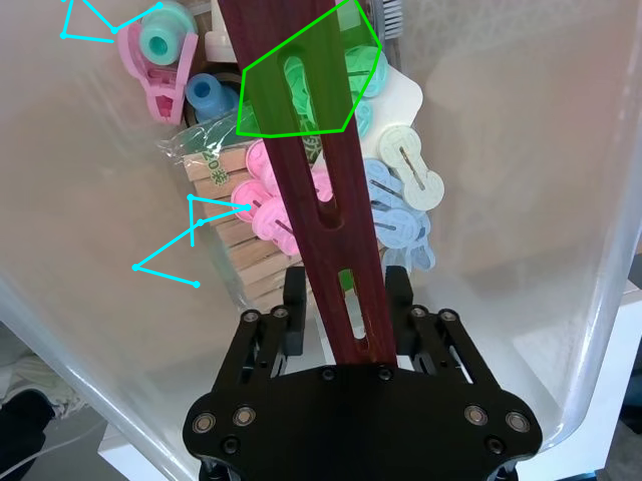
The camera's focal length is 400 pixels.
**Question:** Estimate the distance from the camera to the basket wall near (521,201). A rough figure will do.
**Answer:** Approximately 29 centimeters

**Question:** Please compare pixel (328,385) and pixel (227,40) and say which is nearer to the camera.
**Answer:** Pixel (328,385)

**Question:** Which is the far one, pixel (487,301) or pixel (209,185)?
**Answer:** Pixel (487,301)

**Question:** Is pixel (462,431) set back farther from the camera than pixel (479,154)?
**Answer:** No

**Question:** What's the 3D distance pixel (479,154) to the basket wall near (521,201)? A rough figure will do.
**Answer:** Approximately 6 centimeters

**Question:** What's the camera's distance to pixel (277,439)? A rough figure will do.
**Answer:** Approximately 10 centimeters

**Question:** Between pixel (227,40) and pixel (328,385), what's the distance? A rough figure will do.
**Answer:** Approximately 17 centimeters

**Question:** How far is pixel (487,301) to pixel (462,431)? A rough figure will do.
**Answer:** Approximately 26 centimeters

